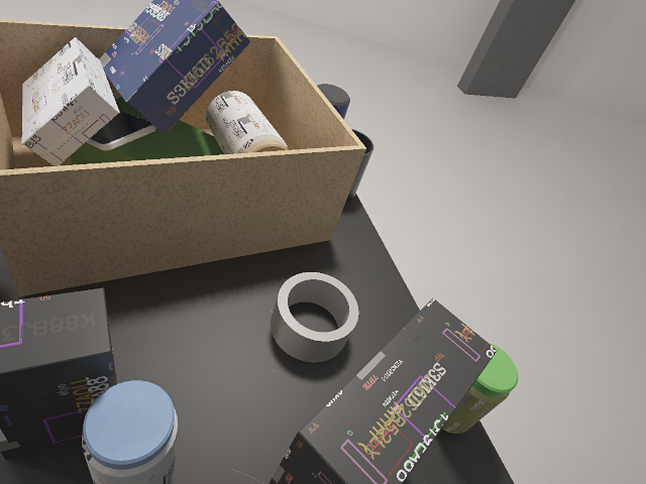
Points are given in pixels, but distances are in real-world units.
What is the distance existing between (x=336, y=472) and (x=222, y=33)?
0.457m

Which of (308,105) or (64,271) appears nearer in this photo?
(64,271)

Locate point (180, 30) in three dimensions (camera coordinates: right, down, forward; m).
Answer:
(-0.160, -0.237, 0.504)

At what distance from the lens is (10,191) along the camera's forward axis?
40.0 cm

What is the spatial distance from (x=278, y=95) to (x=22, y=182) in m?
0.441

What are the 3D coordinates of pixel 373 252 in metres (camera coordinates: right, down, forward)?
(0.078, 0.016, 0.690)

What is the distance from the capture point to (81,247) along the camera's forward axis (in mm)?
483

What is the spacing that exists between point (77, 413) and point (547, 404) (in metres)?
1.469

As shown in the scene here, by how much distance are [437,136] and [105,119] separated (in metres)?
2.250

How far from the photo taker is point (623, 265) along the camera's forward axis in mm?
2104

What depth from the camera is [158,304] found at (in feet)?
1.752

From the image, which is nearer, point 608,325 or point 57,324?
point 57,324

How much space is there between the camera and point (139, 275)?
1.817 feet

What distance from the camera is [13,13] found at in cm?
224.6

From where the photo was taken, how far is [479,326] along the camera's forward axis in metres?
1.608

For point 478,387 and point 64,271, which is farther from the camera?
point 64,271

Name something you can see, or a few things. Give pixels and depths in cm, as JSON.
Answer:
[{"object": "jar", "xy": [130, 435], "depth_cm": 33.1}, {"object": "box", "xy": [51, 368], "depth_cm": 31.8}]

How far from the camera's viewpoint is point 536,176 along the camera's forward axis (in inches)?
97.62
